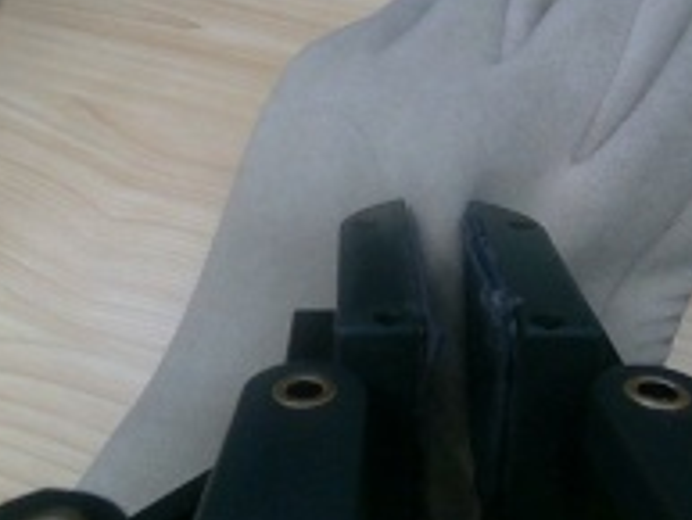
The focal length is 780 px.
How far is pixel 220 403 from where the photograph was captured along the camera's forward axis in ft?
0.322

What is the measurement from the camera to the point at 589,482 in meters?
0.071

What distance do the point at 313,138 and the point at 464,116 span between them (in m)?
0.022

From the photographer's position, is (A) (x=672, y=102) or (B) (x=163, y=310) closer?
(A) (x=672, y=102)

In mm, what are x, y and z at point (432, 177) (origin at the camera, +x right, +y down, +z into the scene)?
(11, -11, 101)

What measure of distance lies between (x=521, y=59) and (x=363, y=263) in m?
0.045

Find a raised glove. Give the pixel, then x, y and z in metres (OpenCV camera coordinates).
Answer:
[568, 37], at (0.032, -0.032, 0.110)

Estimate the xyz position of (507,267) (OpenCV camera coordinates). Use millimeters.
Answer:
(17, 1, 81)

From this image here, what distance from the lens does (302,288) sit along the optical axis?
101mm

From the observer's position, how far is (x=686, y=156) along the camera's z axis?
103mm

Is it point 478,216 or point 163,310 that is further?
point 163,310

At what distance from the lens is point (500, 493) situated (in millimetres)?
76

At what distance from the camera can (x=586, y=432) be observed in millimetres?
69

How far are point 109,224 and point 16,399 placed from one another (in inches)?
2.71

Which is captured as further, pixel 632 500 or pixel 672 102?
pixel 672 102

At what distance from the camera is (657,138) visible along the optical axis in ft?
0.335

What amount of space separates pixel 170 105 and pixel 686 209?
24.1 cm

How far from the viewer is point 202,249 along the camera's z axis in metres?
0.268
